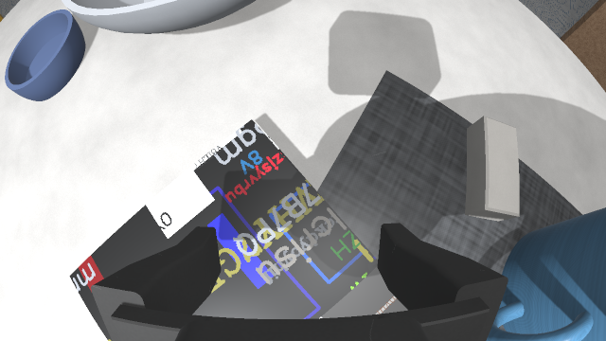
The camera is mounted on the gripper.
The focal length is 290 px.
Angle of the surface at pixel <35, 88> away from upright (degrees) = 3
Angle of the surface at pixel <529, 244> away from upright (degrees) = 6
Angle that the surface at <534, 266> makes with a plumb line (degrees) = 5
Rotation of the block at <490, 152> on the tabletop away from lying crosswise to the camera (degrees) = 79
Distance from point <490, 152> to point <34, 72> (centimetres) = 35.4
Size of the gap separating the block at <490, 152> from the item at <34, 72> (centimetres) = 29.2
